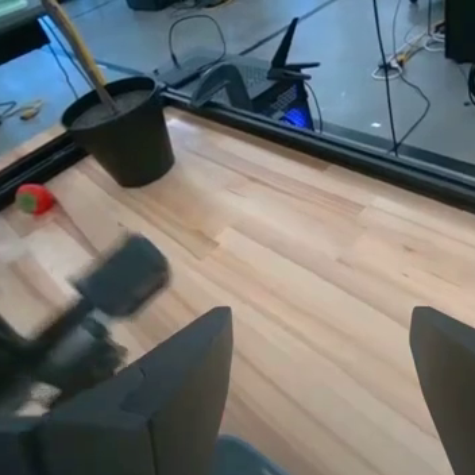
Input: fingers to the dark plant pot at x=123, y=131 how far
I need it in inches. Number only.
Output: 17.5
